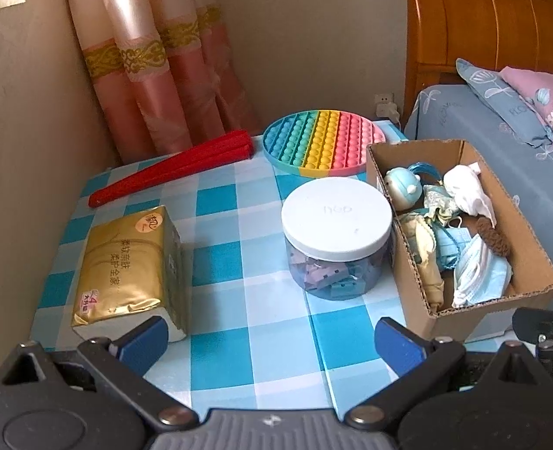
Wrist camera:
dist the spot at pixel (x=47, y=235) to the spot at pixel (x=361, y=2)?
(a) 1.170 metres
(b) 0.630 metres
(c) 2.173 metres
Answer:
a
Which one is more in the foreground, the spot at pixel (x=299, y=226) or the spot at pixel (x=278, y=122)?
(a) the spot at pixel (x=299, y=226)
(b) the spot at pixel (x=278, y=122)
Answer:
a
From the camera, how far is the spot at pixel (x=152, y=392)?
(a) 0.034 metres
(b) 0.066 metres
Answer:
b
